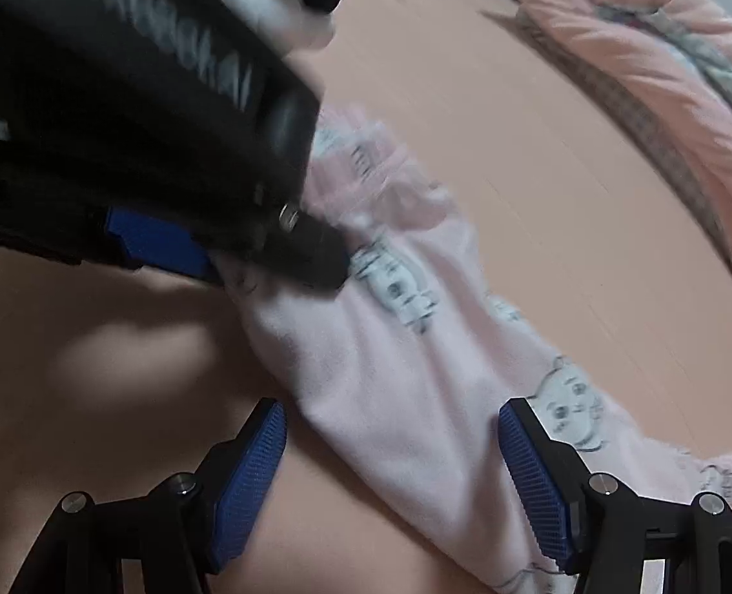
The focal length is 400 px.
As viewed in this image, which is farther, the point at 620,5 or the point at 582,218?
the point at 620,5

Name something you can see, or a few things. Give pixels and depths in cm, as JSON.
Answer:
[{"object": "peach bed sheet", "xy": [558, 187], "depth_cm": 30.6}, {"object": "rolled pink quilt", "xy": [687, 97], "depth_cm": 40.4}]

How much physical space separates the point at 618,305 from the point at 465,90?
0.811ft

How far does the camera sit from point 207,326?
143 millimetres

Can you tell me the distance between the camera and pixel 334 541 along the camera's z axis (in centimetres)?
11.8

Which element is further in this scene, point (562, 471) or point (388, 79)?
point (388, 79)

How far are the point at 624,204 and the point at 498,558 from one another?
385 millimetres

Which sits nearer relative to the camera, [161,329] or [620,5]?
[161,329]

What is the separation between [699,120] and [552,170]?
1.251 feet

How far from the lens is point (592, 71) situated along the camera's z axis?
23.16 inches

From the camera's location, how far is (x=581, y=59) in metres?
0.599

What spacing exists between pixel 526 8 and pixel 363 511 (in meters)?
0.810

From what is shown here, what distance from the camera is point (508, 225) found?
0.244 meters

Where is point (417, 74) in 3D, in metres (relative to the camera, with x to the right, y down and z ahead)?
(0.044, -0.207, 0.327)

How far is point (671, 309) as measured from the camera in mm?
282

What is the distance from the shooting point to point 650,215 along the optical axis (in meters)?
0.380

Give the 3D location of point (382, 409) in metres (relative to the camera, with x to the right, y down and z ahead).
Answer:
(0.005, 0.038, 0.129)

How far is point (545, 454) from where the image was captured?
0.089 meters
